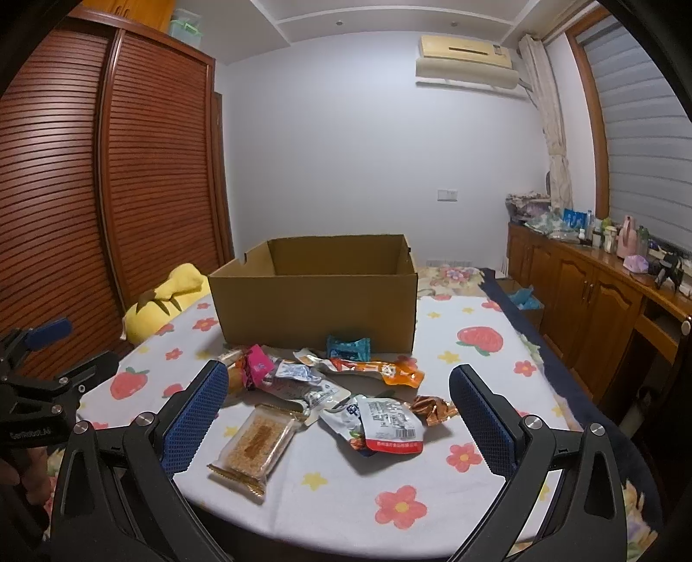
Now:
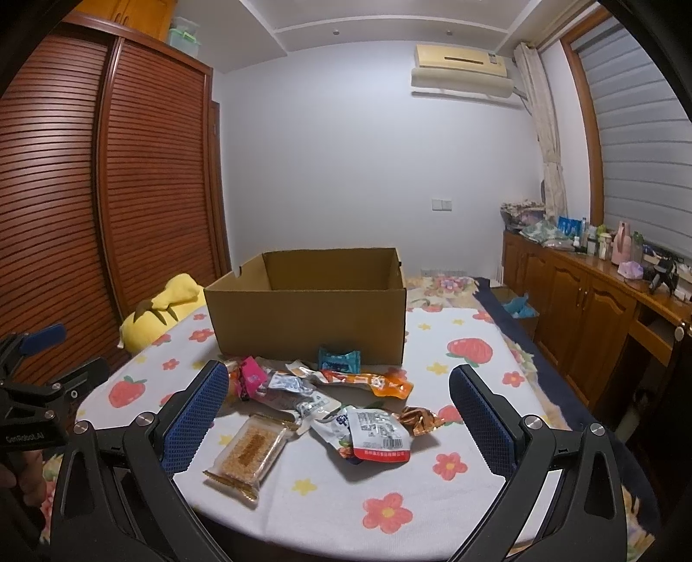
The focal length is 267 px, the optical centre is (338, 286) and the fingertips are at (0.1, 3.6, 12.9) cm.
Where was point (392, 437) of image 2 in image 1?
[404, 427]
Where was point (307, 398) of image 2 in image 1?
[316, 387]
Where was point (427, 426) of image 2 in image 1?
[440, 415]
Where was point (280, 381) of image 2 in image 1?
[287, 369]
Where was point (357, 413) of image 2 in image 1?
[368, 403]
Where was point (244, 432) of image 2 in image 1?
[250, 423]
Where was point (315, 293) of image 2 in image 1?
[325, 277]
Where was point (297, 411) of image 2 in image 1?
[305, 401]
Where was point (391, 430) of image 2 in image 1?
[403, 420]
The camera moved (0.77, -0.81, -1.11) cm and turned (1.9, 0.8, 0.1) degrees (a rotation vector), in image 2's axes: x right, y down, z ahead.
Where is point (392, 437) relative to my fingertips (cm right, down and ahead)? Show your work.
Same point in image 1: (404, 427)
Lens distortion: too large to triangulate
Estimated depth ≈ 23.3 cm
Right of the camera ≈ 5.3 cm
Down from the camera ≈ 15.2 cm
Offset = (right, down, depth) − fingertips = (5.3, 15.2, 23.3) − (0.1, 3.6, 12.9) = (5.2, 11.6, 10.4) cm
Between the fingers? no
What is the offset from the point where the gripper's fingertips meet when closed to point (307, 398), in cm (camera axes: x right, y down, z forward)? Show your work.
Same point in image 1: (316, 387)
Lens distortion: small
With the camera's turn undone = (316, 387) rotated by (-1.9, -0.8, -0.1) degrees = (312, 397)
Disparity in x = 312 − 307 = 5 px, too small to triangulate
Estimated depth ≈ 30.0 cm
Right of the camera ≈ -3.8 cm
Down from the camera ≈ 13.6 cm
Offset = (right, down, depth) − fingertips = (-3.8, 13.6, 30.0) − (0.1, 3.6, 12.9) = (-3.9, 10.0, 17.1) cm
Between the fingers? no
